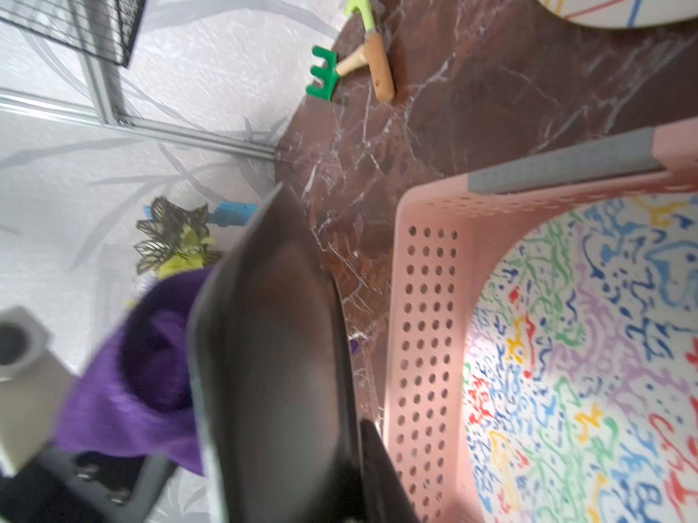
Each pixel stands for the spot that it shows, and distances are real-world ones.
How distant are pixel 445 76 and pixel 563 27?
0.349 feet

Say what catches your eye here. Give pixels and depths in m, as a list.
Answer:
- pink tray [424,317]: 0.256 m

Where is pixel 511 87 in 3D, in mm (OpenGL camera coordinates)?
(132, 134, -253)

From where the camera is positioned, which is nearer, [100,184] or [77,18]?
[77,18]

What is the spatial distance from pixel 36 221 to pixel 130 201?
174 millimetres

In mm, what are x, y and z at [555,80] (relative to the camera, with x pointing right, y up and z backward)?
(149, 123, -226)

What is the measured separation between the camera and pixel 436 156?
318 mm

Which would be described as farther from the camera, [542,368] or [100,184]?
[100,184]

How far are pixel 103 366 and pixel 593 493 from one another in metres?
0.28

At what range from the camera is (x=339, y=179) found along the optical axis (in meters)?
0.49

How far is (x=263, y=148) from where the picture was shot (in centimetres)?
82.8

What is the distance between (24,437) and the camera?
15.1 centimetres

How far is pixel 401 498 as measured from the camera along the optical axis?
65mm

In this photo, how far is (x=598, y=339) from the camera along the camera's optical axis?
190mm

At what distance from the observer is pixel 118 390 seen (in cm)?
10.8

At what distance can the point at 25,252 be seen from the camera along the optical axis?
22.13 inches

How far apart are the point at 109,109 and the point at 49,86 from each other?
0.10m

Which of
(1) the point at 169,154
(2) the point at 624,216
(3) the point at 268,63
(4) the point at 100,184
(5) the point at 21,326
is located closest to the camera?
(5) the point at 21,326
